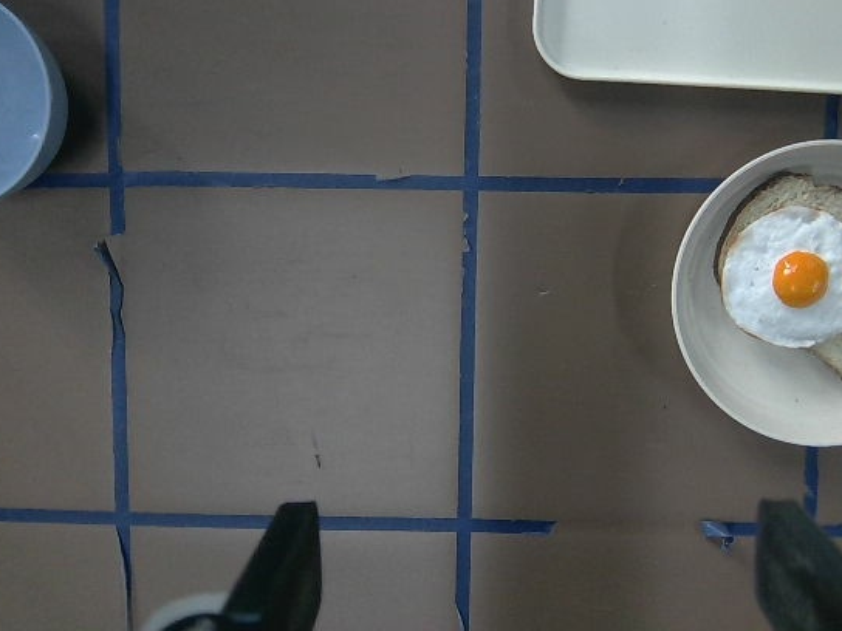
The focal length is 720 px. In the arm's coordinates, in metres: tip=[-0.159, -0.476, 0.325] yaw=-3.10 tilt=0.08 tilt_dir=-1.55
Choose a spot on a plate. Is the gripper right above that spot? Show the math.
Plate: at (779, 392)
Spot straight below the gripper: (498, 331)
Error right in the image ≈ 0.190 m
Error up in the image ≈ -0.045 m
Image right, in the arm's axes = (cos(yaw), sin(yaw)) = (cos(-3.10), sin(-3.10)) = (-0.999, -0.042)
Image up, in the arm's axes = (-sin(yaw), cos(yaw)) = (0.042, -0.999)
Move = error right * image right + error up * image up = 0.190 * (-0.999, -0.042) + (-0.045) * (0.042, -0.999) = (-0.192, 0.037) m
Target = tip + move = (-0.159, -0.476) + (-0.192, 0.037) = (-0.351, -0.439) m
Distance to move = sqrt((-0.192)^2 + 0.037^2) = 0.196 m
Lined up (within 0.02 m)? 0.196 >= 0.02, so no
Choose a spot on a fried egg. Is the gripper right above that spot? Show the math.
Fried egg: at (793, 282)
Spot straight below the gripper: (498, 331)
Error right in the image ≈ 0.186 m
Error up in the image ≈ 0.032 m
Image right, in the arm's axes = (cos(yaw), sin(yaw)) = (cos(-3.10), sin(-3.10)) = (-0.999, -0.042)
Image up, in the arm's axes = (-sin(yaw), cos(yaw)) = (0.042, -0.999)
Move = error right * image right + error up * image up = 0.186 * (-0.999, -0.042) + 0.032 * (0.042, -0.999) = (-0.184, -0.040) m
Target = tip + move = (-0.159, -0.476) + (-0.184, -0.040) = (-0.343, -0.516) m
Distance to move = sqrt((-0.184)^2 + (-0.040)^2) = 0.188 m
Lined up (within 0.02 m)? 0.188 >= 0.02, so no
